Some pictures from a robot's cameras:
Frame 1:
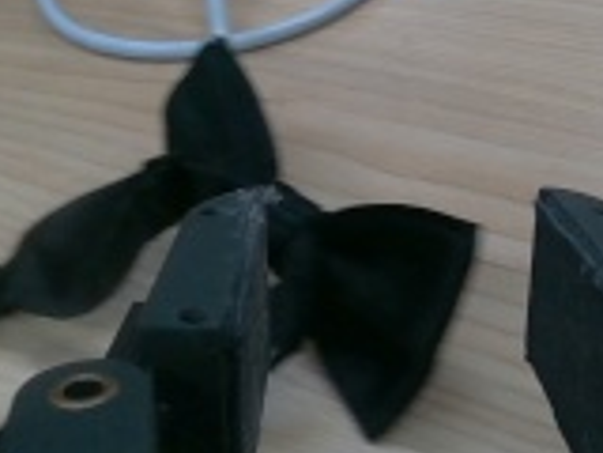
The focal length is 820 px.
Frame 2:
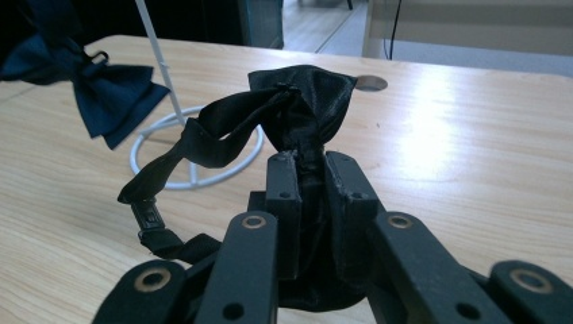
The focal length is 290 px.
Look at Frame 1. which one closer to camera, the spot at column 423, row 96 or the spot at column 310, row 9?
The spot at column 423, row 96.
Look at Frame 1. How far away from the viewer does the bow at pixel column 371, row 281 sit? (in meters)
Roughly 0.161m.
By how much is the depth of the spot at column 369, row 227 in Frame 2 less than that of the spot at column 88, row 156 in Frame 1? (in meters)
0.162m.
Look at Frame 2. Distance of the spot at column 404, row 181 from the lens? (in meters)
Roughly 0.256m.
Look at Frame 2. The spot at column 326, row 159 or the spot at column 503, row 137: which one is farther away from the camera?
The spot at column 503, row 137.
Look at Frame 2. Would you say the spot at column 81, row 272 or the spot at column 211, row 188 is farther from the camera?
The spot at column 211, row 188.
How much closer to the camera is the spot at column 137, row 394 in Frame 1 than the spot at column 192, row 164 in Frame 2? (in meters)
0.196m.
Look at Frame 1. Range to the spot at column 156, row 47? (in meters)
Roughly 0.262m.
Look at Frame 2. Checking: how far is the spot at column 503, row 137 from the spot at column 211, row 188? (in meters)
Roughly 0.293m.
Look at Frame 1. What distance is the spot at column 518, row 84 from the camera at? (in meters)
Roughly 0.232m.
